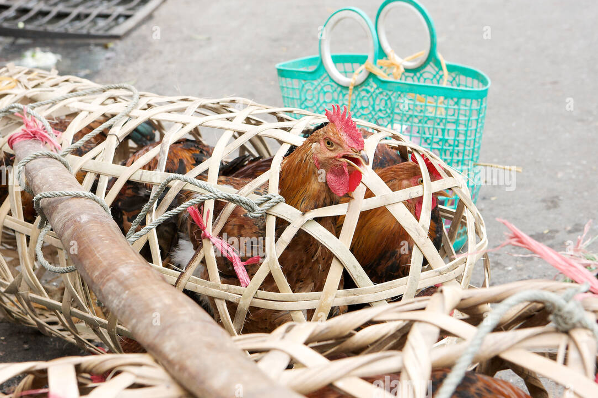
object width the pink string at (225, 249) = 14 mm
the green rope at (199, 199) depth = 1040 mm
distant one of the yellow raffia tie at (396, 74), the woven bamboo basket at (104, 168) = the yellow raffia tie
